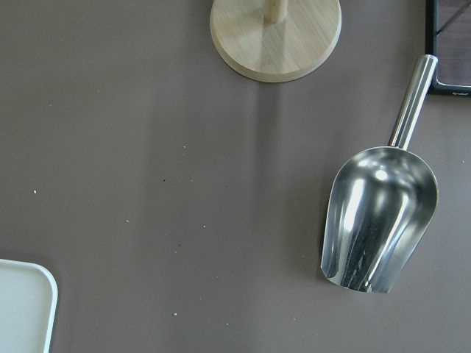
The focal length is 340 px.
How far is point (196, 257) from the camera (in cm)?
36.5
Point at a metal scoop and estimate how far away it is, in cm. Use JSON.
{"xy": [383, 200], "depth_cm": 34.0}
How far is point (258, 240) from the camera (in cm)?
36.4
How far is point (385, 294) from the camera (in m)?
0.347
